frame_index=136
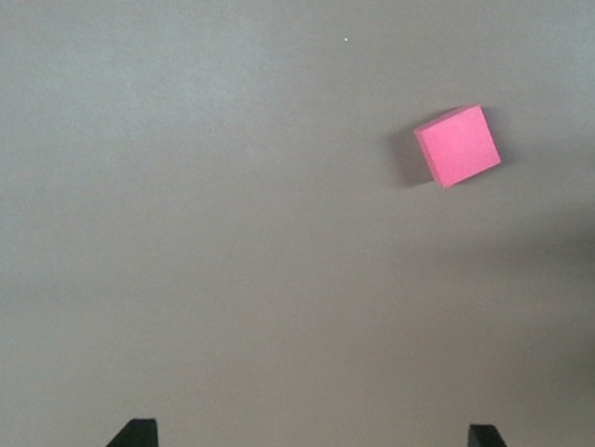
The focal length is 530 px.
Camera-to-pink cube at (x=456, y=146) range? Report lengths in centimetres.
49.1
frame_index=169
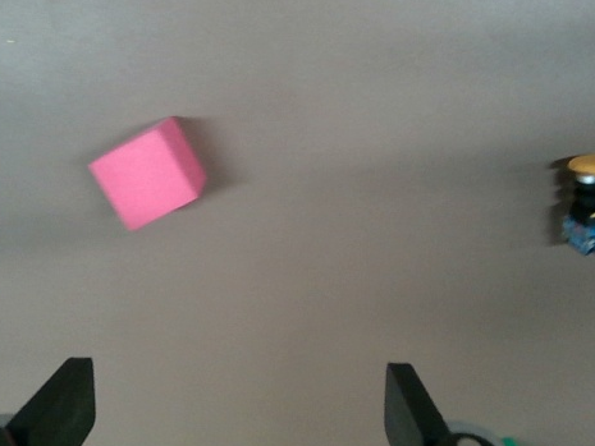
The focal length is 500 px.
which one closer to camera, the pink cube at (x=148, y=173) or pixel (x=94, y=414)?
pixel (x=94, y=414)
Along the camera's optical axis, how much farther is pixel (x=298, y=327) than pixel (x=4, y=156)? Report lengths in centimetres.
7.1
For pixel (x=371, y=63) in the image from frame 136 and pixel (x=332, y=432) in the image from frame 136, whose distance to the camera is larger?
pixel (x=332, y=432) in the image from frame 136
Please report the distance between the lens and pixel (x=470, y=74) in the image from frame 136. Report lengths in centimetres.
53.2
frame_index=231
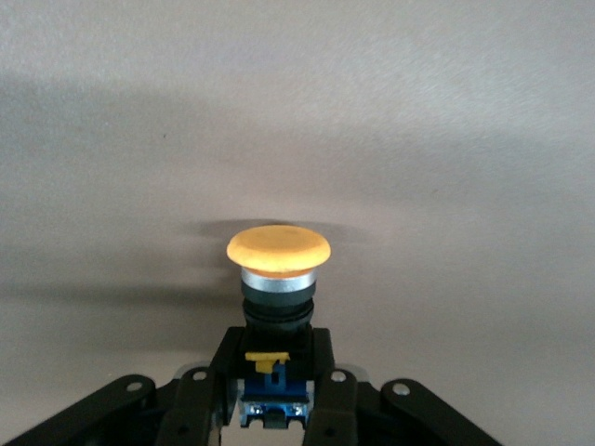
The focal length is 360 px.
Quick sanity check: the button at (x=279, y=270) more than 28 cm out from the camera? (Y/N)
N
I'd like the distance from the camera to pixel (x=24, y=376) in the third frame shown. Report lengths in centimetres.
16.9
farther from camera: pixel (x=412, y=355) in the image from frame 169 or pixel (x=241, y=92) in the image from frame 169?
pixel (x=412, y=355) in the image from frame 169
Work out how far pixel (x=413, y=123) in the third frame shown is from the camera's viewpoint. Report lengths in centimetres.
15.7
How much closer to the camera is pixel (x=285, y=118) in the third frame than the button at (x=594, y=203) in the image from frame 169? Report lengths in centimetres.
26.4
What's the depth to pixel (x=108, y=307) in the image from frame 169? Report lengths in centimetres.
46.0
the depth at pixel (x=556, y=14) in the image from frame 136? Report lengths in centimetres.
51.1
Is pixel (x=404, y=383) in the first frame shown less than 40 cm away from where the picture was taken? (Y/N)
N
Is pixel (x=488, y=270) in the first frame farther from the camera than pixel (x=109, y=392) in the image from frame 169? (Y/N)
Y
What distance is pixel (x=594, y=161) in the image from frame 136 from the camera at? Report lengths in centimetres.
53.5
